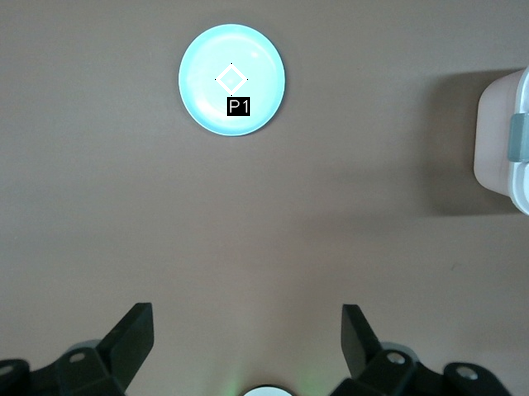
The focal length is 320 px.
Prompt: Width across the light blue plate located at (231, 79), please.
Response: 18.6 centimetres.

